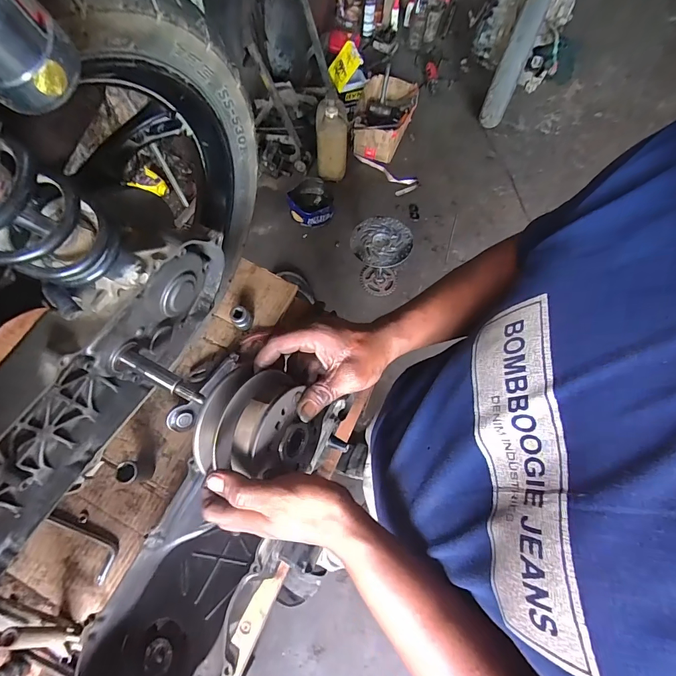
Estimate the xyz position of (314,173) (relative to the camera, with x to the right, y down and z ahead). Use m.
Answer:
(-0.104, -0.742, 1.700)

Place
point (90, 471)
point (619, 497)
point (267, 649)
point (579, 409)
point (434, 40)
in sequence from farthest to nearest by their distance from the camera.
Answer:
point (434, 40), point (267, 649), point (90, 471), point (579, 409), point (619, 497)

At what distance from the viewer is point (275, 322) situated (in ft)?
2.105

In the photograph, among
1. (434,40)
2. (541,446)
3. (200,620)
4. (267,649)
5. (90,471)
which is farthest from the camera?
(434,40)

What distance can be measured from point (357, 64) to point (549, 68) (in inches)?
37.31

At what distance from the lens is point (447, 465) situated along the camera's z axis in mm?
297

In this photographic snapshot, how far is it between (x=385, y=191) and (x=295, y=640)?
1637 mm

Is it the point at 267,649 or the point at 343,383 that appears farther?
the point at 267,649

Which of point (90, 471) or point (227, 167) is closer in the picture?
point (90, 471)

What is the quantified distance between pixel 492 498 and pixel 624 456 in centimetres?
9.9

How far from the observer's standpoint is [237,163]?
0.478m

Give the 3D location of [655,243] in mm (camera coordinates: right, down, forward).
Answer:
(173, -52, 206)

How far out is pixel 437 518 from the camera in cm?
32.0

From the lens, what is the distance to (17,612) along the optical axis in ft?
1.385

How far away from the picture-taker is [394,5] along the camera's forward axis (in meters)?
1.960

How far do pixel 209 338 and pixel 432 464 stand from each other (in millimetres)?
441

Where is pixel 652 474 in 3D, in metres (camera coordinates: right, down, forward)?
(0.145, 0.063, 0.174)

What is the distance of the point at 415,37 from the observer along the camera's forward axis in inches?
77.88

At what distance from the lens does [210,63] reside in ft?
1.121

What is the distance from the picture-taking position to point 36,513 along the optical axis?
35.0cm

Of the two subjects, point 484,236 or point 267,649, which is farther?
point 484,236

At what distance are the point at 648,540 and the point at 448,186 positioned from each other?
176.9 centimetres

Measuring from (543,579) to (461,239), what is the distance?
1557mm
